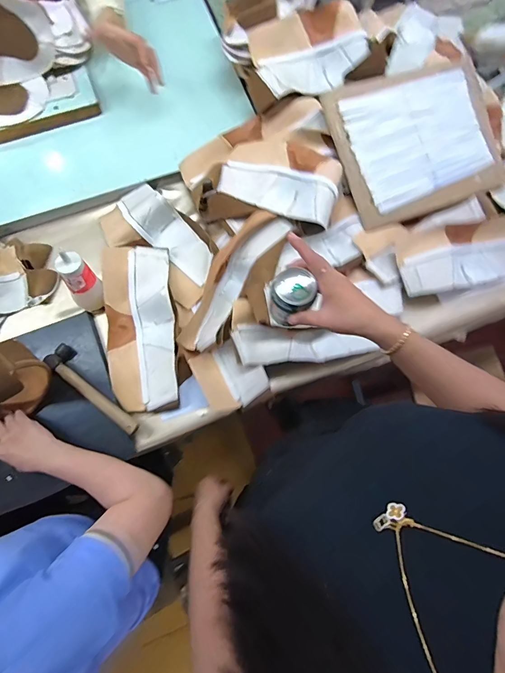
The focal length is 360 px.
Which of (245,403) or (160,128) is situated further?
(160,128)

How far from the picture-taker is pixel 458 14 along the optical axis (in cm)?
91.6

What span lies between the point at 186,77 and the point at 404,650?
102.2cm

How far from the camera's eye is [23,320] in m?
0.724

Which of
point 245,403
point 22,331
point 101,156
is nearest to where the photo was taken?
point 245,403

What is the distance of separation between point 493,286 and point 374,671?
80.5cm

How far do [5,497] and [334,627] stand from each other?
741 millimetres

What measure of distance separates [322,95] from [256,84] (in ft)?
0.463

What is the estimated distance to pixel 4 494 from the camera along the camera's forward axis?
696mm

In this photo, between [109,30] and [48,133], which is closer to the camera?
[109,30]

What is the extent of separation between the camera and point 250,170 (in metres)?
0.730

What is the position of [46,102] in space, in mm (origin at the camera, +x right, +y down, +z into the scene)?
(-452, -515, 786)

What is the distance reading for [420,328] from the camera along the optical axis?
76.0 centimetres

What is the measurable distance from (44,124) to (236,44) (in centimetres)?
45.0

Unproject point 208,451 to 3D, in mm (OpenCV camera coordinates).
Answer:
(-174, 451, 1396)

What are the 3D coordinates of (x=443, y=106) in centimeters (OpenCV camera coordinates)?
(40.6, -48.8, 75.8)

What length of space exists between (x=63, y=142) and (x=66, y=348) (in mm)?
475

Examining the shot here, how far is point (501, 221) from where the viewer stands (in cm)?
76.8

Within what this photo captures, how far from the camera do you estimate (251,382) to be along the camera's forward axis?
25.93 inches

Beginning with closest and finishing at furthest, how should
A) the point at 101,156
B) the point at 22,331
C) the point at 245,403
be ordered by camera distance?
1. the point at 245,403
2. the point at 22,331
3. the point at 101,156

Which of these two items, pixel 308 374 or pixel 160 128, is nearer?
pixel 308 374

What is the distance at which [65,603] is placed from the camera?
15.75 inches

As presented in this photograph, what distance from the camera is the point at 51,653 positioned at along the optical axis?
1.242ft
